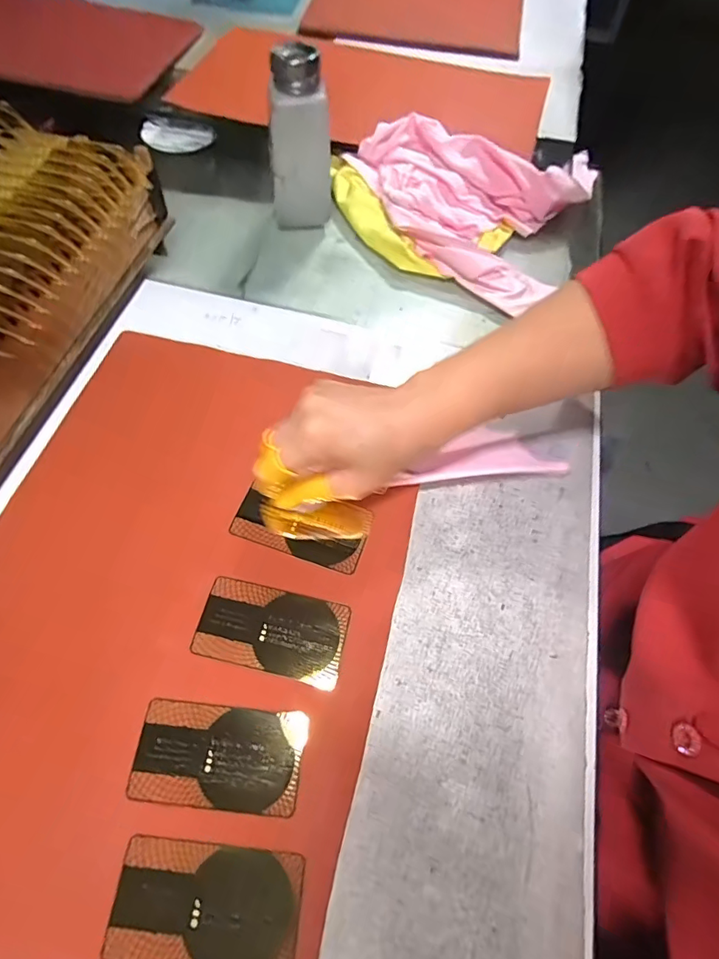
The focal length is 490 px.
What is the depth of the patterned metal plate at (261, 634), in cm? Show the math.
Edge pixels: (201, 613), (342, 652)
Real size: about 8.7 cm
Size in the image = sqrt((342 - 201)^2 + (652 - 613)^2) = 146 px
Distance = focal length * real size / size in the image = 490 * 8.7 / 146 = 29.2 cm
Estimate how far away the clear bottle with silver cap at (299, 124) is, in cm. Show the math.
Edge pixels: (296, 41), (303, 229)
Real size: about 17.0 cm
Size in the image = sqrt((303 - 296)^2 + (229 - 41)^2) = 188 px
Distance = focal length * real size / size in the image = 490 * 17.0 / 188 = 44.3 cm
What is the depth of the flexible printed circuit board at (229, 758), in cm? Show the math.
Edge pixels: (135, 752), (300, 767)
Real size: about 8.6 cm
Size in the image = sqrt((300 - 135)^2 + (767 - 752)^2) = 166 px
Distance = focal length * real size / size in the image = 490 * 8.6 / 166 = 25.4 cm
